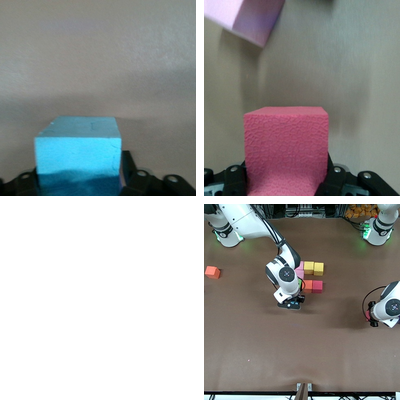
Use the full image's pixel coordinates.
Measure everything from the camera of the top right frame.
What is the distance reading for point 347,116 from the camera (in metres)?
0.173

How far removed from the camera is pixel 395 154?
0.546 feet

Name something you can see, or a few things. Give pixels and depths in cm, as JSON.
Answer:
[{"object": "matte red cube", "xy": [286, 143], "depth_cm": 10.4}]

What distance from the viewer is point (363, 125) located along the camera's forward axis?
0.170 m

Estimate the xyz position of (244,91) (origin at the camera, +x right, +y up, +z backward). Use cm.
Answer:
(-7.0, 0.8, -19.0)

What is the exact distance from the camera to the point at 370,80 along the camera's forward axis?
0.167 metres

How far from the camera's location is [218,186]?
102 millimetres

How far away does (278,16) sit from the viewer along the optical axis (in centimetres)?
17.9

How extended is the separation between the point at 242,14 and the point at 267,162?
11.5 centimetres

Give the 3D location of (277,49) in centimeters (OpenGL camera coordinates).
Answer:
(-2.7, 5.5, -18.1)

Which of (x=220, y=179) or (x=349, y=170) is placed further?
(x=349, y=170)

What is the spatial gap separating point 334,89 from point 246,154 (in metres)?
0.110

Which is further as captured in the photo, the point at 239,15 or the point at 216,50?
the point at 216,50

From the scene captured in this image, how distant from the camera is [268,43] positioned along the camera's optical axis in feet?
0.599

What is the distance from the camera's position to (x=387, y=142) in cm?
16.7

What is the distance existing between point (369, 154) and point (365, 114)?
4.4 cm

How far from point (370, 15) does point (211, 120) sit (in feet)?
0.729
